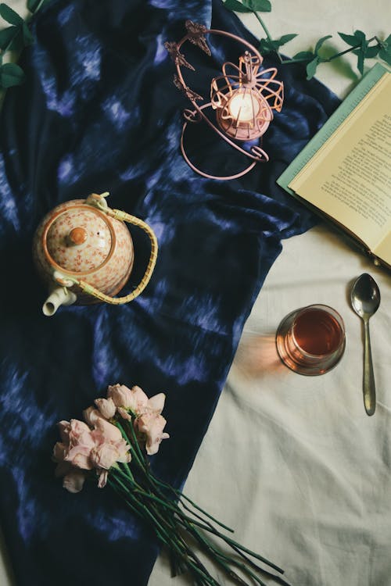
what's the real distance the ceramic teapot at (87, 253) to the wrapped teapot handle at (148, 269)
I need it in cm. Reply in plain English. Best guess: 7.4 centimetres.
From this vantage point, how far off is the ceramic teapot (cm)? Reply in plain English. The depth is 73.5 centimetres.
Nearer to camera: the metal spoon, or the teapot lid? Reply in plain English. Pretty sure it's the teapot lid.
